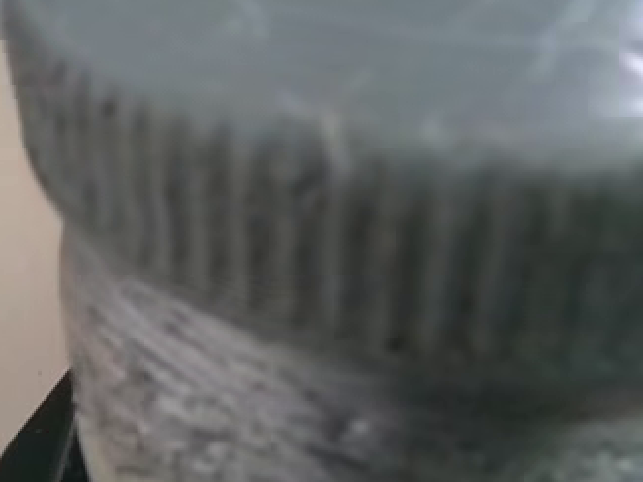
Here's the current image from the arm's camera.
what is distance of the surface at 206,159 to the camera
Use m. About 0.048 meters.
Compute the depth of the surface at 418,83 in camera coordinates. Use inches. Looks like 2.0 inches.
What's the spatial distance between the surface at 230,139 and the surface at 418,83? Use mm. It comes to 13 millimeters.
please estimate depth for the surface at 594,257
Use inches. Somewhere near 1.9 inches.
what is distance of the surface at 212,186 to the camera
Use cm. It's about 4.9 centimeters away.
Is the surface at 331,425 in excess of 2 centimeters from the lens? yes
